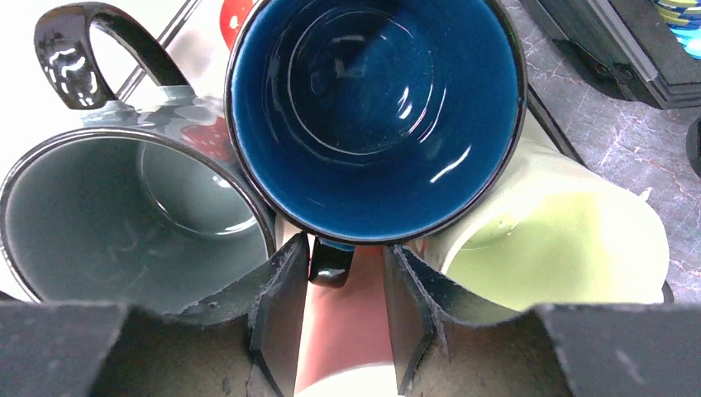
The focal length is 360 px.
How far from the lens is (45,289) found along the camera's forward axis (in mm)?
125

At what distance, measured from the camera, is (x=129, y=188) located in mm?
173

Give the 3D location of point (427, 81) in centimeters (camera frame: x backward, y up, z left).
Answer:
(-14.3, 4.8, -3.2)

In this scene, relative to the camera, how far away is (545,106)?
0.633 ft

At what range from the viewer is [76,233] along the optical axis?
140 mm

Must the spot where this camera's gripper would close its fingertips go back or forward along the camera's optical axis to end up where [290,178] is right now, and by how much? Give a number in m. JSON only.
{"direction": "back", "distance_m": 0.022}

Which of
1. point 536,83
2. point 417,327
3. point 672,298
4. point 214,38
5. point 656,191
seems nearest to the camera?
point 417,327

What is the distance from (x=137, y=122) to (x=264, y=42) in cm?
4.6

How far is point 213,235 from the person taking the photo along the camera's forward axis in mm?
199

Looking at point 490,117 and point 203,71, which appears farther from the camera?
point 203,71

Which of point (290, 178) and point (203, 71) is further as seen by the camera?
point (203, 71)

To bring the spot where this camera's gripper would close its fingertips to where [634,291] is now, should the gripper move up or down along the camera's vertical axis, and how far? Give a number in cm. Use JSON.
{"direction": "down", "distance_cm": 1.9}

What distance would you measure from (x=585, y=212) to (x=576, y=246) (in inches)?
0.76

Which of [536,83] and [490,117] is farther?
[536,83]

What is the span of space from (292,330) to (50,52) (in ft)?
0.339

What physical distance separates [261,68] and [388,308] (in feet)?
0.297

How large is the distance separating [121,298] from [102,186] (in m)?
0.049

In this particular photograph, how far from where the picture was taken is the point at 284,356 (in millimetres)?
90

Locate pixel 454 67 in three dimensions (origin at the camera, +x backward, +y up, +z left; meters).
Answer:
(-0.130, 0.048, -0.038)

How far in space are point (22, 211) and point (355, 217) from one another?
108mm

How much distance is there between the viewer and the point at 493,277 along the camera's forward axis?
0.201m

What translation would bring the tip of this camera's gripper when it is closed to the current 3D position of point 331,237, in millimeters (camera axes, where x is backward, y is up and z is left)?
(27, 4, 4)

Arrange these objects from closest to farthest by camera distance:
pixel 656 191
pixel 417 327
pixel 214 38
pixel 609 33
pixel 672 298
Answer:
1. pixel 417 327
2. pixel 609 33
3. pixel 214 38
4. pixel 656 191
5. pixel 672 298

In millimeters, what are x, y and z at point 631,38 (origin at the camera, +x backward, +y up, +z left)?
(-135, 62, -108)

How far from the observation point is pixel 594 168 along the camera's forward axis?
0.693ft

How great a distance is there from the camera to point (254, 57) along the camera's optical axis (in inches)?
4.25

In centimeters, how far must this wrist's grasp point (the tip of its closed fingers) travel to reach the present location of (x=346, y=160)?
3.3
